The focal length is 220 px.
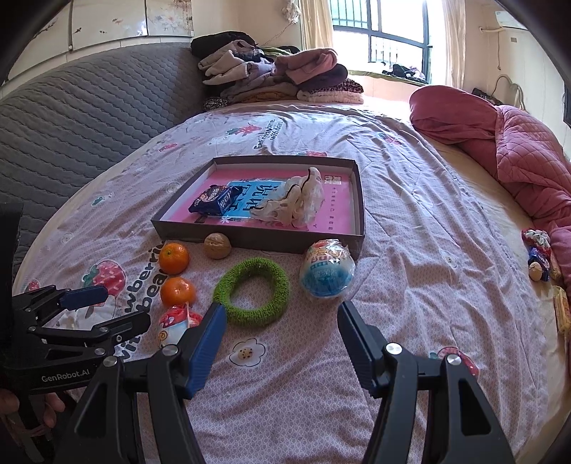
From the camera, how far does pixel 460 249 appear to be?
24.3 cm

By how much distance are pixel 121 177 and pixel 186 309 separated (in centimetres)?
56.3

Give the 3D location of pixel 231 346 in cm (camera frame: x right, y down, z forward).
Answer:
(-4.8, 8.9, 18.5)

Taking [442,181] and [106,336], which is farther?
[442,181]

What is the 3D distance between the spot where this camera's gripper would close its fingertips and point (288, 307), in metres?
0.080

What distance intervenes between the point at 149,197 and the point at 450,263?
1.724 feet

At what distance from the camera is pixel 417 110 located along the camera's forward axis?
0.607 meters

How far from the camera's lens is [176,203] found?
1.119 ft

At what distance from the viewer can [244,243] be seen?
10.61 inches

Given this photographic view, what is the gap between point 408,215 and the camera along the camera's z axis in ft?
0.989

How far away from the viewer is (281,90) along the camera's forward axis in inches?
41.03

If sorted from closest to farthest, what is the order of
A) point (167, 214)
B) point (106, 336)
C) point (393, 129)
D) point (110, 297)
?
point (106, 336), point (110, 297), point (167, 214), point (393, 129)

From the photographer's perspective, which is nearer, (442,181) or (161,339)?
(161,339)

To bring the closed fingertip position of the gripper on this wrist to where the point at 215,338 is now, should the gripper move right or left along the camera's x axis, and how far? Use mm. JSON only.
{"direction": "left", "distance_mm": 34}

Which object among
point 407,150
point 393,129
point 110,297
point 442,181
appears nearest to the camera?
point 110,297

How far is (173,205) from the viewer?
13.23 inches

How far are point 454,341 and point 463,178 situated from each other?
46.3 cm

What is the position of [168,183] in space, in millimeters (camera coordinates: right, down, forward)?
(-244, -140, 403)

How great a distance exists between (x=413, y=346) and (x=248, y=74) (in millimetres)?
1420

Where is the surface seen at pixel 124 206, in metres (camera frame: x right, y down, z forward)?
(-0.350, -0.096, 0.384)

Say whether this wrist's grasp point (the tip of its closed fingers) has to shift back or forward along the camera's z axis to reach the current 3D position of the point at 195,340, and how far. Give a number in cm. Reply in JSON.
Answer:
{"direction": "back", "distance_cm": 4.5}

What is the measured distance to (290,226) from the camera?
0.940ft

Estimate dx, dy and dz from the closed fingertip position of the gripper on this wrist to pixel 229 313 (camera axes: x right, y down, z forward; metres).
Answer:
(-0.048, 0.019, 0.054)

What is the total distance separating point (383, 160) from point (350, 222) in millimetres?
265

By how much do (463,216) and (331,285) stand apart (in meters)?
0.305

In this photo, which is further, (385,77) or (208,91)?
(385,77)

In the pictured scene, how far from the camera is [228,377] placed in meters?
0.166
